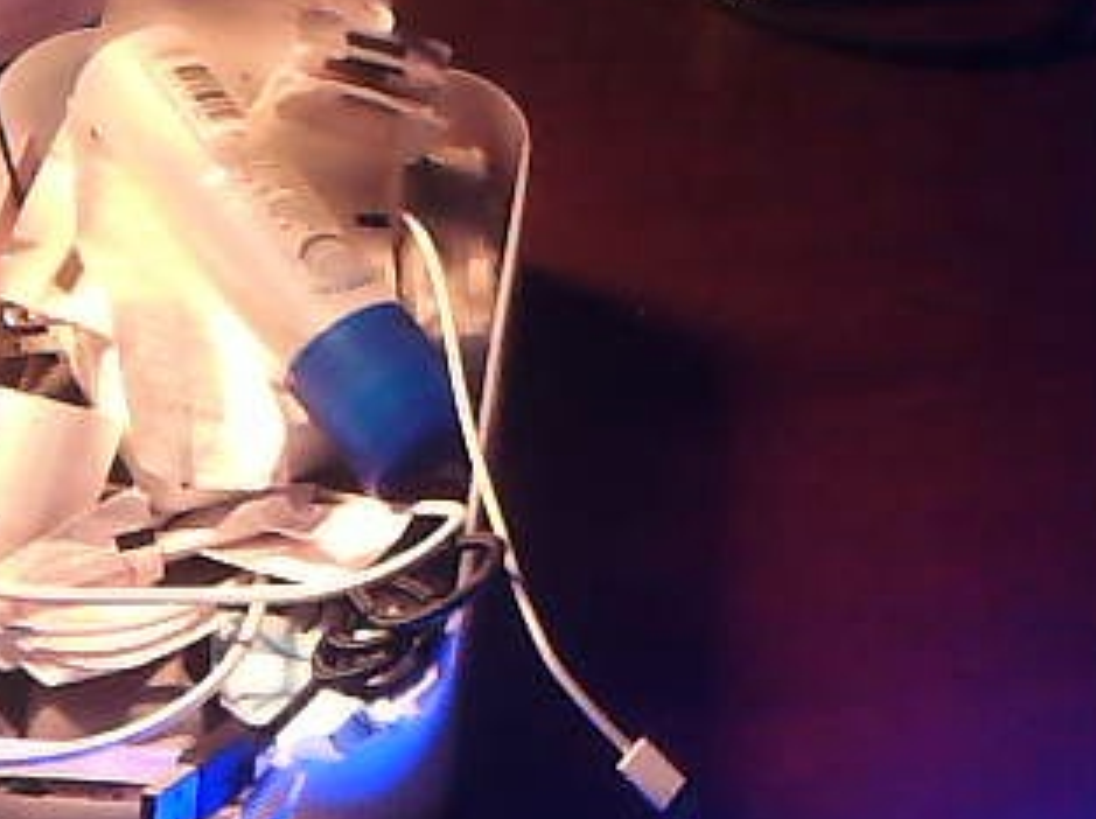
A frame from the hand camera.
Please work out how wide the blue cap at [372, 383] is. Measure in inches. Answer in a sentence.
The blue cap at [372, 383] has a width of 1.4 in.
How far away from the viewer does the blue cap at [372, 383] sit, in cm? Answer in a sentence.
The camera is separated from the blue cap at [372, 383] by 42.7 cm.
